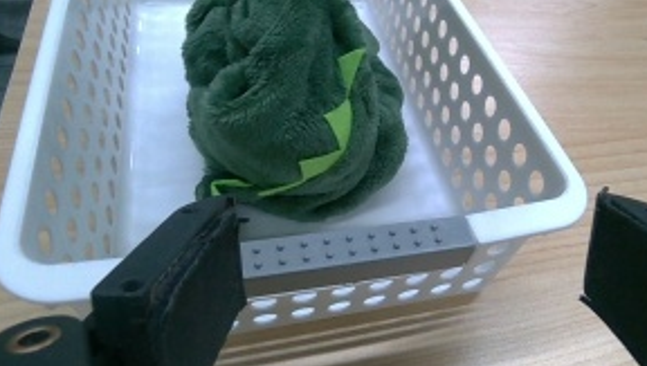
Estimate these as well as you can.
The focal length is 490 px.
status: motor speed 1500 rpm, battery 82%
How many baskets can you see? There is one basket.
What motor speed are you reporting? 1500 rpm
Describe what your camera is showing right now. A fuzzy dark green item with a bright green zigzag trim sits in a white plastic basket on a wooden table, with black gripper fingers at the left and right edges.
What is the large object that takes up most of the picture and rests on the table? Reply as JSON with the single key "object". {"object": "white plastic basket"}
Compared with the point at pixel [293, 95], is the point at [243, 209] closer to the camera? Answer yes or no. no
